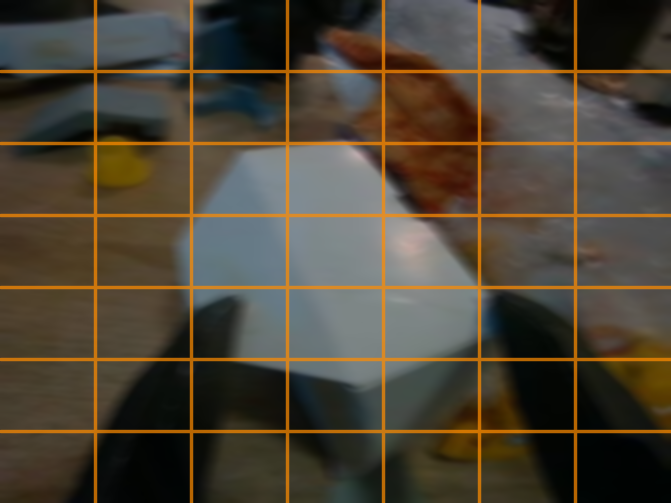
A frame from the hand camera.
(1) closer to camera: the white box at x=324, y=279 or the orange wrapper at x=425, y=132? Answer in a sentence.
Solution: The nearer one is the white box.
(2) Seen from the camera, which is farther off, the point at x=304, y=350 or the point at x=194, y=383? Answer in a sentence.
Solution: The farther one is the point at x=304, y=350.
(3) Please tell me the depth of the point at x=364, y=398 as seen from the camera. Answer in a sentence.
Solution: The depth is 0.093 metres.
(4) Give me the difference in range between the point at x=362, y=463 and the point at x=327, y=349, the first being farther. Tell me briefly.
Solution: Approximately 0.027 metres.
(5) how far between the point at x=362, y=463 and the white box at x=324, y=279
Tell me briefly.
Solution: About 0.058 metres, straight-line.
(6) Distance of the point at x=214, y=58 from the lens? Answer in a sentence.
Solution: It's about 0.314 metres away.
